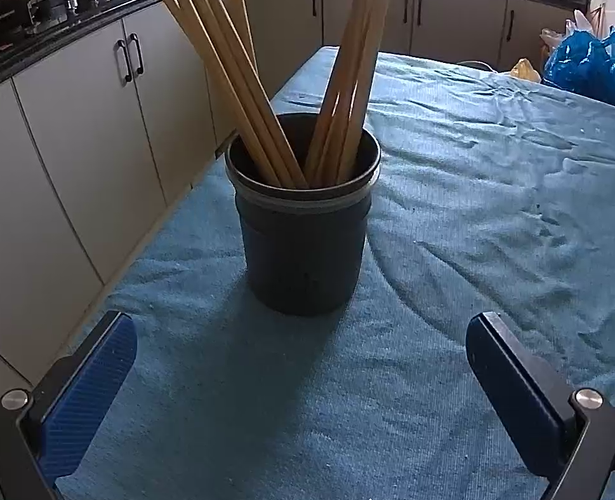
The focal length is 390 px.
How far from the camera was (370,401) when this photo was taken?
0.662ft

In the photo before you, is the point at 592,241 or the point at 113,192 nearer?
the point at 592,241

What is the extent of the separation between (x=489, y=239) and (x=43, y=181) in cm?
90.4

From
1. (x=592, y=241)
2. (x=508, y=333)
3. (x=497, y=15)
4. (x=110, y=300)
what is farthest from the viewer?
(x=497, y=15)

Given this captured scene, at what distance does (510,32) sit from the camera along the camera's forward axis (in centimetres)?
116.1

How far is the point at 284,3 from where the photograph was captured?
1362 mm

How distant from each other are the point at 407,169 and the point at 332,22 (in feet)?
4.32

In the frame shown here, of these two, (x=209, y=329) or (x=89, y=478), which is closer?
(x=89, y=478)

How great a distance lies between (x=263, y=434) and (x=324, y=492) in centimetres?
4.5

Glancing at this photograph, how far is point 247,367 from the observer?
0.706ft

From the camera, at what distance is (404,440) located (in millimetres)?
185

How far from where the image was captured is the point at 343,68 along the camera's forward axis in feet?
0.64

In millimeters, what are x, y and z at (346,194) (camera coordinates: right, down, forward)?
(18, -25, 179)

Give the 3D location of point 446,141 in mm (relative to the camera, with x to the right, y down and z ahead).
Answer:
(148, -111, 383)

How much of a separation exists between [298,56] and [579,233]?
1.51 metres

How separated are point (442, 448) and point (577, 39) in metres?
0.95

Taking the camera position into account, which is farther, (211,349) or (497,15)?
(497,15)

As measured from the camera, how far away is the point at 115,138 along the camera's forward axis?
0.96m

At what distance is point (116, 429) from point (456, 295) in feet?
0.75

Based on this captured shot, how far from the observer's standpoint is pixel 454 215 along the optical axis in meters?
0.31

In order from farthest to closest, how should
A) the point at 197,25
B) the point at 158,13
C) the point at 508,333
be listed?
the point at 158,13
the point at 197,25
the point at 508,333

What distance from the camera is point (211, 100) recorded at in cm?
141.6

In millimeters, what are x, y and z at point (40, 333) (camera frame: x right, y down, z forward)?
(-690, 240, 833)
